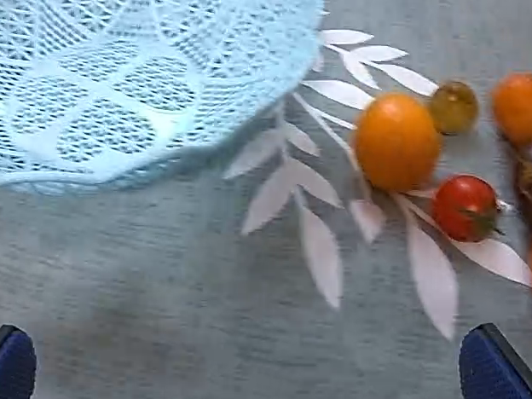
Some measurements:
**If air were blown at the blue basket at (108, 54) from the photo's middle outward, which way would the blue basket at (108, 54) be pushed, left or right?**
Left.

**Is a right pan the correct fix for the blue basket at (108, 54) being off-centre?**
No.

